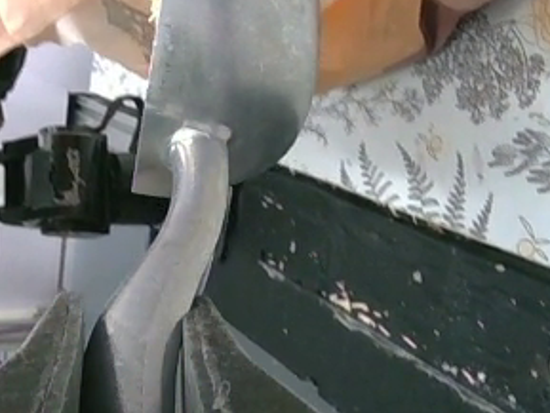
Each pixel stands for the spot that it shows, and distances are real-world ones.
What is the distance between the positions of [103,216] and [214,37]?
1.376ft

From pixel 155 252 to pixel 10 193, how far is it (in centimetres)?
44.3

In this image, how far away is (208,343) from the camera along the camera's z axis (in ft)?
0.372

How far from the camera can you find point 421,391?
0.388 metres

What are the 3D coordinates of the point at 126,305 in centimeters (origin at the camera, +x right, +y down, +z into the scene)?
(-2.6, 1.7, 12.9)

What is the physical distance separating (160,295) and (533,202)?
246 millimetres

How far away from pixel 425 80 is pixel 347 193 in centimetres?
8.6

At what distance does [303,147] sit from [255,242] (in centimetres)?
8.4

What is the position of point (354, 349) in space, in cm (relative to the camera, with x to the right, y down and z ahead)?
(4.3, 8.0, 43.3)

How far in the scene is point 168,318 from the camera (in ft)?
0.422

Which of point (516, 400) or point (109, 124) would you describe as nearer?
point (516, 400)

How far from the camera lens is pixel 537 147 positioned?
33.9 centimetres

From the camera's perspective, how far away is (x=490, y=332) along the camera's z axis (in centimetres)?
36.1

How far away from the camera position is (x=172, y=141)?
16.7cm

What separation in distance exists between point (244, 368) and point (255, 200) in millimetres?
432

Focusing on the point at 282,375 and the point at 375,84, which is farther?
the point at 282,375

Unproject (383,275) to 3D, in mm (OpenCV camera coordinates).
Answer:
(57, 38, 422)

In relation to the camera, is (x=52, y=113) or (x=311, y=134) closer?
(x=311, y=134)

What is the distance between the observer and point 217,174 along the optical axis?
162 millimetres

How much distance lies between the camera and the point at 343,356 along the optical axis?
441 mm

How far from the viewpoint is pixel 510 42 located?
0.352 metres

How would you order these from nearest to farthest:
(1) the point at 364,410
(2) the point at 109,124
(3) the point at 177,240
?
(3) the point at 177,240 → (1) the point at 364,410 → (2) the point at 109,124

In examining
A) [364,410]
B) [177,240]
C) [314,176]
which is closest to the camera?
[177,240]
